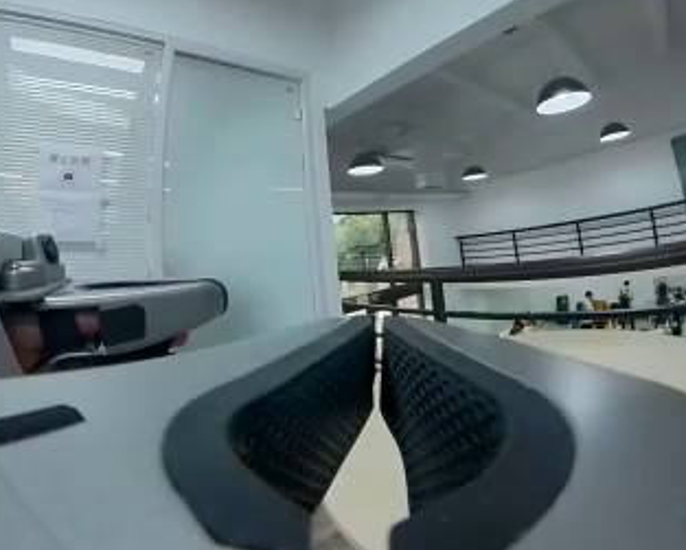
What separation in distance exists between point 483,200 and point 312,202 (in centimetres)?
646.5

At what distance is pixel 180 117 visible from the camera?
1.666 metres

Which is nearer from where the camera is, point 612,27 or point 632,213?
point 612,27

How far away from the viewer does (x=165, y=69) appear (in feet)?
5.032

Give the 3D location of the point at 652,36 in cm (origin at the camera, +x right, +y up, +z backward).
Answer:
(476.2, 326.1, -282.3)

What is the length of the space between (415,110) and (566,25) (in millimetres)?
3001

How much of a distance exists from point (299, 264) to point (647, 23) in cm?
563.8

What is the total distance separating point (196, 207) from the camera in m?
1.782

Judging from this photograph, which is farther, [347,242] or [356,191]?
[347,242]

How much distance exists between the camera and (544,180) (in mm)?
6224

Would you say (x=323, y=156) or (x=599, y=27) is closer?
(x=323, y=156)

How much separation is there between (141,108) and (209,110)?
15.69 inches

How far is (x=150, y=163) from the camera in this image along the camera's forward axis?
62.23 inches

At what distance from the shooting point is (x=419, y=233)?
7540 millimetres

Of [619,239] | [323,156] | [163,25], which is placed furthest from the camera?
[619,239]

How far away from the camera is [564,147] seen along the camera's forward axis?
551.4 cm

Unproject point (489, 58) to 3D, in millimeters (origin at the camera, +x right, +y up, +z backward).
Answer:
(2144, 3065, -3787)

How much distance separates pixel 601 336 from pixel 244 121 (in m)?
2.124

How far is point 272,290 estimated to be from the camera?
208.6 cm

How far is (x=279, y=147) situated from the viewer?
205.0cm

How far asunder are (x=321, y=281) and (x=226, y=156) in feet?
3.223

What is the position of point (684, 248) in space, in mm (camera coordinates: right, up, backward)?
(1187, -11, -838)

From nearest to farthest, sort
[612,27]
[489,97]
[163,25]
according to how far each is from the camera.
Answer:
[163,25]
[612,27]
[489,97]
